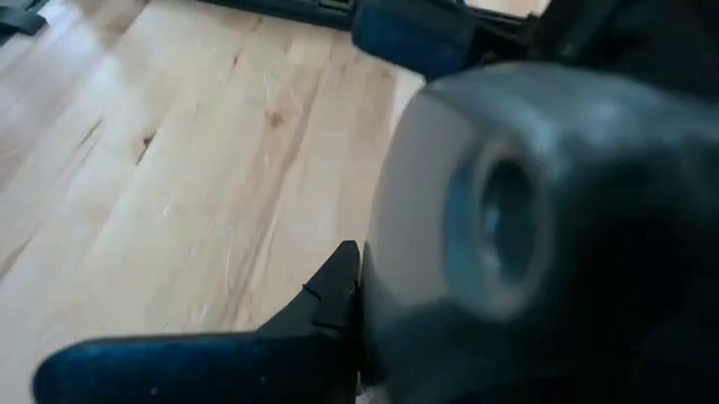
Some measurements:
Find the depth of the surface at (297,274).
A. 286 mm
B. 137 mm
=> A
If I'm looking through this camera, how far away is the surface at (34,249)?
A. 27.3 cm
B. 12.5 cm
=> A
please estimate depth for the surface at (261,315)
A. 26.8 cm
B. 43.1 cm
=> A
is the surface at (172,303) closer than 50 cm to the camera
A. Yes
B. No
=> A
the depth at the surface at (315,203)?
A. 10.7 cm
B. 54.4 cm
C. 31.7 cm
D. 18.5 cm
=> C
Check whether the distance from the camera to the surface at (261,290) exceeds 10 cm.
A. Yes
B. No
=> A
